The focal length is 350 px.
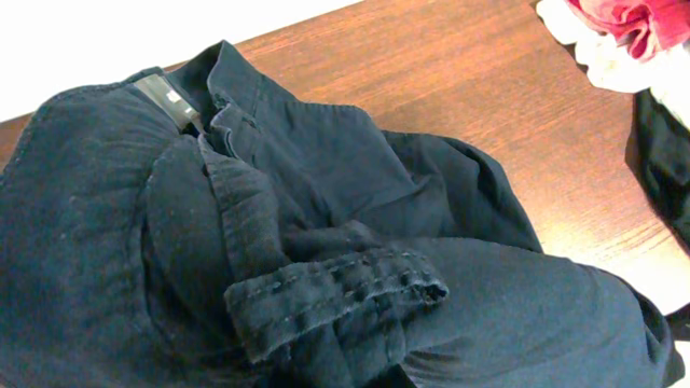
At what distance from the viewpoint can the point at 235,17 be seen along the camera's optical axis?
37.1cm

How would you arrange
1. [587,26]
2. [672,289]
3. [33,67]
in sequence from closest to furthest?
[33,67] < [672,289] < [587,26]

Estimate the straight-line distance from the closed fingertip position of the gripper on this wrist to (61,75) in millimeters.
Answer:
394

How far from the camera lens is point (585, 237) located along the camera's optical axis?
39.1cm

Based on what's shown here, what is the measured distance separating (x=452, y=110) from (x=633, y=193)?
0.779 ft

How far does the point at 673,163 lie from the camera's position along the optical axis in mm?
403

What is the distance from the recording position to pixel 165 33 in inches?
13.65

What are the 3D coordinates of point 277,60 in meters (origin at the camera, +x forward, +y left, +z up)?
(0.403, 0.079, 0.154)

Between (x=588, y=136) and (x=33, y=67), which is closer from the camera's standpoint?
(x=33, y=67)

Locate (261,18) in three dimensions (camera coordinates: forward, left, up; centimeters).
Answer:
(39.0, 9.4, 19.7)

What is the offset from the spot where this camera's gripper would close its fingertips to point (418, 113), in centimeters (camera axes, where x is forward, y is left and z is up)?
(31.1, -8.6, 12.8)

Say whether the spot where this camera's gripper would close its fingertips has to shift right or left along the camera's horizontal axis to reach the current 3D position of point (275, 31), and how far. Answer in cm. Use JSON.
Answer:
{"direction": "left", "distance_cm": 8.2}

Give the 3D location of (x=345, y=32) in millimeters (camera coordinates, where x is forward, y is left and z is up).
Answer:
(422, 0, 196)

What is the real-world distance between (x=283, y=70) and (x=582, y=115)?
0.37 m

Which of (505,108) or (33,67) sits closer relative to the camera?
(33,67)

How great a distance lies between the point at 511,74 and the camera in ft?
1.42

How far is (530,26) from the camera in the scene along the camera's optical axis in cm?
45.6

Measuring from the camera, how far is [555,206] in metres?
0.40

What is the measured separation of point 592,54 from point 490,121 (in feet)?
0.56

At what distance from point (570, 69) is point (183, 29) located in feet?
1.52

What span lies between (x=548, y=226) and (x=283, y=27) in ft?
1.26

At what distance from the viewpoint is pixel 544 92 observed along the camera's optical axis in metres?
0.43

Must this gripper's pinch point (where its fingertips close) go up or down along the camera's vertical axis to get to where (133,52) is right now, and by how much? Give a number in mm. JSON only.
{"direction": "up", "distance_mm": 177}

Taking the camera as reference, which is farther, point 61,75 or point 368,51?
point 368,51

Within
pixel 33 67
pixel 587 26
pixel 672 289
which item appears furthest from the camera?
pixel 587 26

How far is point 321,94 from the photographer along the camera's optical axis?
0.40 meters

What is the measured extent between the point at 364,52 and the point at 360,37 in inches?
0.83
